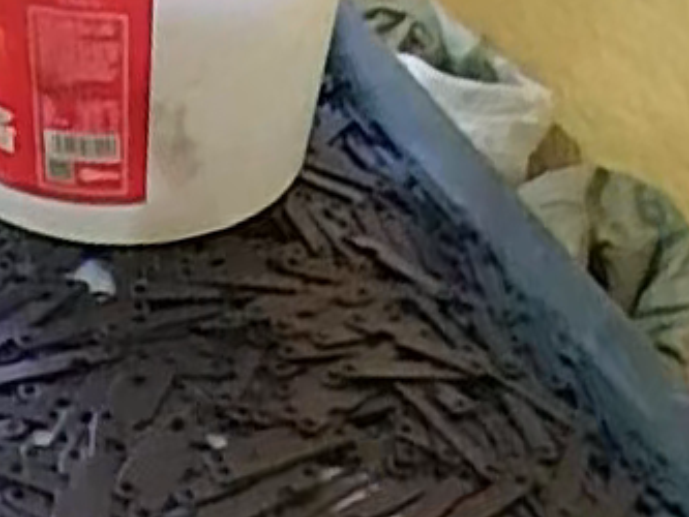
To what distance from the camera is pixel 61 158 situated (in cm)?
51.4

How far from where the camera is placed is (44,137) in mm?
510

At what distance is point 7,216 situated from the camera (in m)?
0.54

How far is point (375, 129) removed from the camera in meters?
0.64

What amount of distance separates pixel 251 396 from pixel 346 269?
0.243ft

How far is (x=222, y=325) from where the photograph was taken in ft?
1.70

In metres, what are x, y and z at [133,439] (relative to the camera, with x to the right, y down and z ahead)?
(-0.069, 0.060, 0.468)

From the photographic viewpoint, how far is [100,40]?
48.1 centimetres

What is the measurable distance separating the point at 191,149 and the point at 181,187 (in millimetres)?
18

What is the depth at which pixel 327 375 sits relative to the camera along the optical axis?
1.682ft

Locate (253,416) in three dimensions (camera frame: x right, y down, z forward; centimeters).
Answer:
(-3.1, 5.4, 49.0)

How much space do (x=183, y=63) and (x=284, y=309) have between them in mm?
100

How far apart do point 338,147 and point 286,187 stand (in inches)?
2.16

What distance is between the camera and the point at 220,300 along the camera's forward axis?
0.52 meters

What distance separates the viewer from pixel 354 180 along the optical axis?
603 mm

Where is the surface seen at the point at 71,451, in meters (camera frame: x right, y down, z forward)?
(-0.088, 0.063, 0.458)

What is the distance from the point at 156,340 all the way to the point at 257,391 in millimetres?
40
